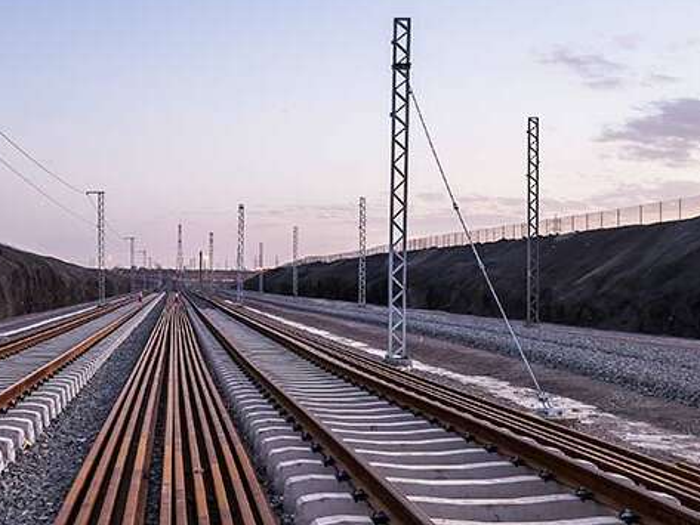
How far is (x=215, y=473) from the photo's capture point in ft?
29.6

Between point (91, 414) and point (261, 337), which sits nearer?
point (91, 414)

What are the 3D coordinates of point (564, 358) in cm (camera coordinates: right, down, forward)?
(563, 255, 2680)

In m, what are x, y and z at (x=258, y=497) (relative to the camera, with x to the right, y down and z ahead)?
(-0.76, 1.93, 8.03)

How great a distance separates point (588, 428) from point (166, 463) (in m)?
8.45

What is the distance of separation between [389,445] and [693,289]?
48562 millimetres

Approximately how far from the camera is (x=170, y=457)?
968 centimetres

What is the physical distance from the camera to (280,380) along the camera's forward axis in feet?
57.0

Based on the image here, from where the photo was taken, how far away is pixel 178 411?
13293 millimetres

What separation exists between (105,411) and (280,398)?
2893 millimetres

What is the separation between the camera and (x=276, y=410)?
13151 millimetres

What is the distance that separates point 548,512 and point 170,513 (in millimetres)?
2822

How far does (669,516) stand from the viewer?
639cm

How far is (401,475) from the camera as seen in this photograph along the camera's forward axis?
906cm

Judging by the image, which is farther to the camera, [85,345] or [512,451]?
[85,345]

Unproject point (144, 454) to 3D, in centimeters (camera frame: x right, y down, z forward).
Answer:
(-211, 197, 986)

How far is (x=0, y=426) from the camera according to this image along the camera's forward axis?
11.0 metres

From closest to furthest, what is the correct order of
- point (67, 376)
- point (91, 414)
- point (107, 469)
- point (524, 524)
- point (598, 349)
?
point (524, 524) < point (107, 469) < point (91, 414) < point (67, 376) < point (598, 349)

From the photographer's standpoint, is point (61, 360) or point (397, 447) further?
point (61, 360)

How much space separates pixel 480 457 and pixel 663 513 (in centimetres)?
347

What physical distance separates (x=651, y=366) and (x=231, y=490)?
18.4m

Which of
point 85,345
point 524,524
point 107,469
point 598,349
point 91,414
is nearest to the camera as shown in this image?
point 524,524

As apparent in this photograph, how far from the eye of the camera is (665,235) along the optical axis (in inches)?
2891
